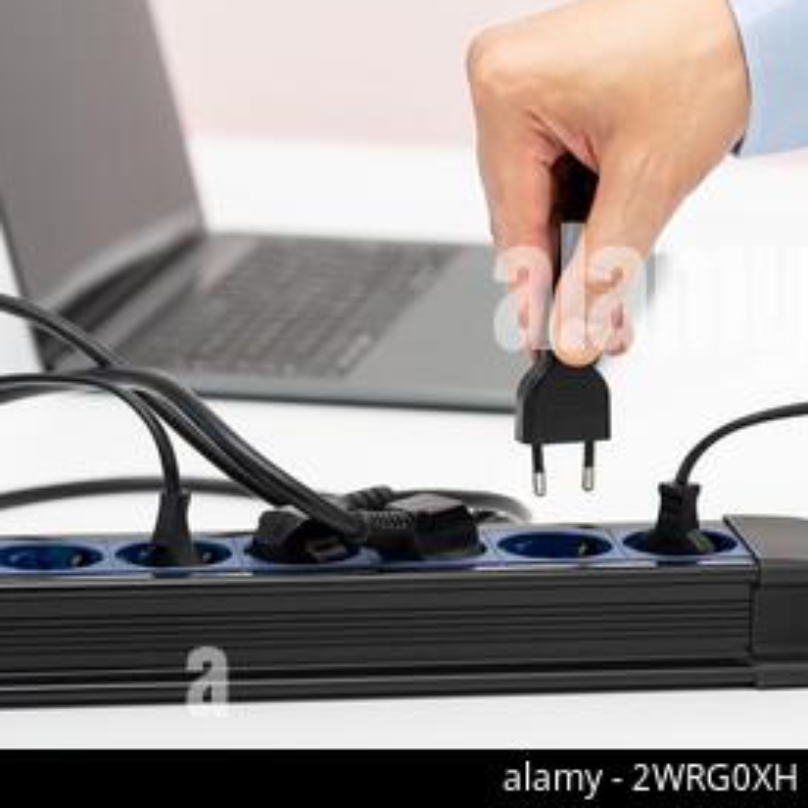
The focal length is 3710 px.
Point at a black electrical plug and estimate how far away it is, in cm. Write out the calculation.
Pixel: (547, 374)
Edge pixels: (542, 495), (571, 157)
Size in the image = sqrt((571 - 542)^2 + (495 - 157)^2) = 339 px
Actual size ≈ 12.0 cm
Distance = focal length * actual size / size in the image = 3710 * 12.0 / 339 = 131.3 cm
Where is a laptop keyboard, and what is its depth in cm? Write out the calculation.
Pixel: (292, 309)
Edge pixels: (124, 356), (442, 265)
Size in the image = sqrt((442 - 124)^2 + (356 - 265)^2) = 331 px
Actual size ≈ 15.3 cm
Distance = focal length * actual size / size in the image = 3710 * 15.3 / 331 = 171.5 cm
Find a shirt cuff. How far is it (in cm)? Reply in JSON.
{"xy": [806, 19], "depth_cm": 136.2}
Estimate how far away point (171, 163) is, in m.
1.870
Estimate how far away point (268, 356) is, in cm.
164.8
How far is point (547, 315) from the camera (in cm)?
132.6
